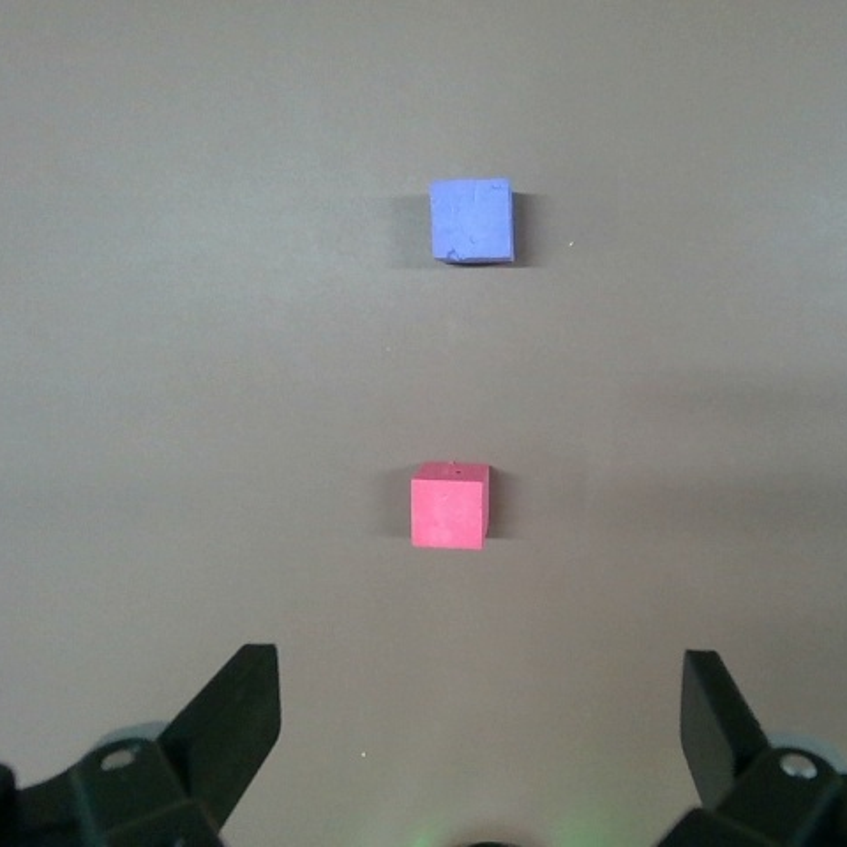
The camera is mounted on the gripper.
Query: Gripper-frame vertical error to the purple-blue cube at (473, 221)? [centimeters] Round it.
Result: 19 up
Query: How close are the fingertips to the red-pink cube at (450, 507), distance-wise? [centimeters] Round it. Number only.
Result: 41
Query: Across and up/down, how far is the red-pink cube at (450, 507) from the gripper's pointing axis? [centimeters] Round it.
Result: 5 left; 4 down
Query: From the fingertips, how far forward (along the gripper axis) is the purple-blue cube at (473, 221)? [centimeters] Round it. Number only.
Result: 38
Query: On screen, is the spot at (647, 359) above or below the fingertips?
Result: above
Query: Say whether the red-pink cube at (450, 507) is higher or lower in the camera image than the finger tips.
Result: higher
